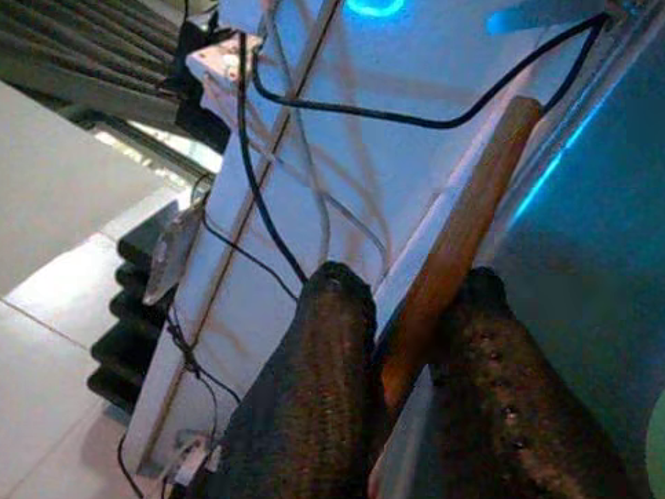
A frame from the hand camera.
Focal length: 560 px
Please tell me the depth of the spot at (299, 126) as seen from the camera. I need it in centimeters.
=> 44
Need the closer of the spot at (88, 463) and the spot at (439, 334) to the camera.
=> spot at (439, 334)
Camera-to-spot at (638, 79) range? I need it in centimeters.
=> 33
Compute the depth of the spot at (262, 270) in camera coordinates. I need it in centimeters.
=> 58
Depth estimate for the spot at (585, 434), please. I need it in centimeters.
=> 6
How far is the spot at (57, 370) from the spot at (439, 334)? I need it in centimeters.
=> 104
How far away does the spot at (57, 370) sit from the point where this was shot? I need it in centimeters.
=> 98
How far apart, point to point, are the spot at (638, 79) and the spot at (299, 126)? I need it in centimeters.
=> 24
